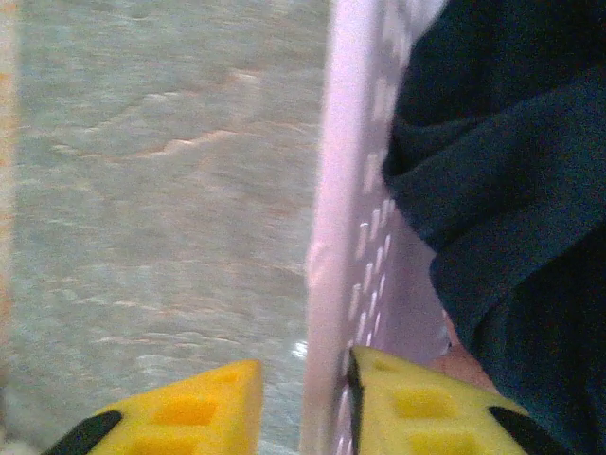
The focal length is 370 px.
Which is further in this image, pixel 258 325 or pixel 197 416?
pixel 258 325

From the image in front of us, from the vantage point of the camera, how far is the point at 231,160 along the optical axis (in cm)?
15.9

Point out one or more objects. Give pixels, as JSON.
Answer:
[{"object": "basket wall", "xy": [332, 237]}]

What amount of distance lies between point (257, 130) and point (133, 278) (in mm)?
103

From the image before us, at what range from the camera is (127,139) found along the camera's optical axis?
0.173 metres

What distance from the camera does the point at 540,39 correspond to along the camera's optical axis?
11.3 cm

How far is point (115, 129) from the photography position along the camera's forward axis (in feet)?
0.568

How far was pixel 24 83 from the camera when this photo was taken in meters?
0.183

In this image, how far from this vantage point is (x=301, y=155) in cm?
15.0

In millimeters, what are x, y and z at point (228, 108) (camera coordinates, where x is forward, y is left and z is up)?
(154, 29, 50)

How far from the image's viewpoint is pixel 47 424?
244mm

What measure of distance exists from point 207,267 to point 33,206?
10.9 cm

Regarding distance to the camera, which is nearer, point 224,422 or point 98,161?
point 224,422

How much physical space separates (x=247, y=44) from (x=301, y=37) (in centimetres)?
2.2

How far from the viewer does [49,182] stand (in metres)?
0.193

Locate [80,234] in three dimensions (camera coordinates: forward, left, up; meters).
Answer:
(0.196, 0.116, -0.003)

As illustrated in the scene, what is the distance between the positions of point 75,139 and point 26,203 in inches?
2.10

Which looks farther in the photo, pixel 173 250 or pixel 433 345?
pixel 173 250
